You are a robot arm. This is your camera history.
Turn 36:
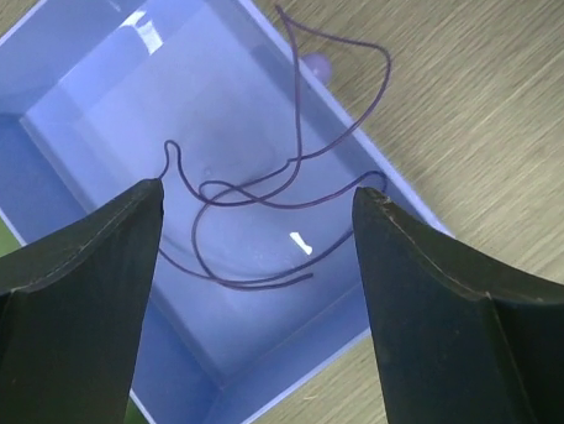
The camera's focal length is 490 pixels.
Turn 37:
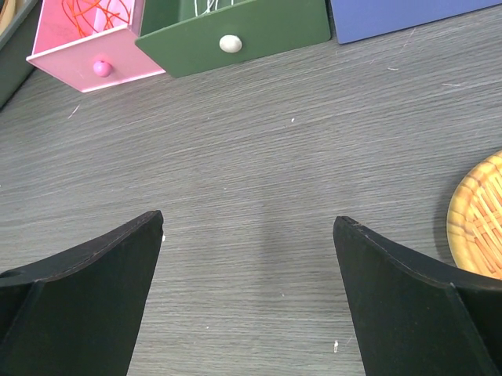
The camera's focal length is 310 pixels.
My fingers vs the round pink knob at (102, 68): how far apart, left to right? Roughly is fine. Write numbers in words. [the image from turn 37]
Left seven inches
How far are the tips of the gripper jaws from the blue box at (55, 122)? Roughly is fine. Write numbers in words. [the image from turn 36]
Eight inches
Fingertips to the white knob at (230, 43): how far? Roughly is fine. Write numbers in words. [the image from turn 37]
Eight inches
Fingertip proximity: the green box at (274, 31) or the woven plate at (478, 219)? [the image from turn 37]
The woven plate
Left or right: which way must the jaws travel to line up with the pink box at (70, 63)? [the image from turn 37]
Left
